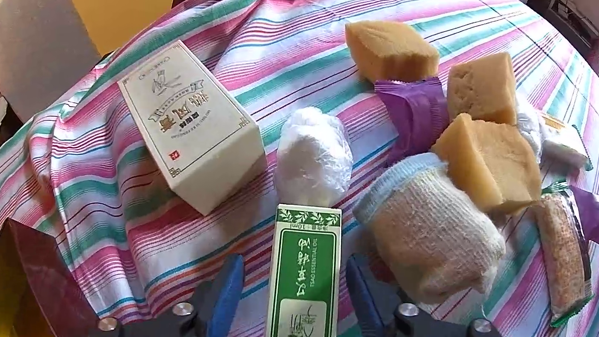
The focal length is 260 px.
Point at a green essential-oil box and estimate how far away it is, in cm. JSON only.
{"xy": [304, 279], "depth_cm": 10.6}
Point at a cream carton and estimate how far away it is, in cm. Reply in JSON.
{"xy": [189, 129], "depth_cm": 11.6}
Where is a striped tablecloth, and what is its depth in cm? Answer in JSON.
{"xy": [300, 17], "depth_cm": 23.9}
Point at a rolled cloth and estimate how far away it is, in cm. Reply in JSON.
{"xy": [425, 232], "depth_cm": 10.3}
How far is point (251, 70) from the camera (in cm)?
20.1
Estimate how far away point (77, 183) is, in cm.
15.5
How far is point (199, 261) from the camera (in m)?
0.138
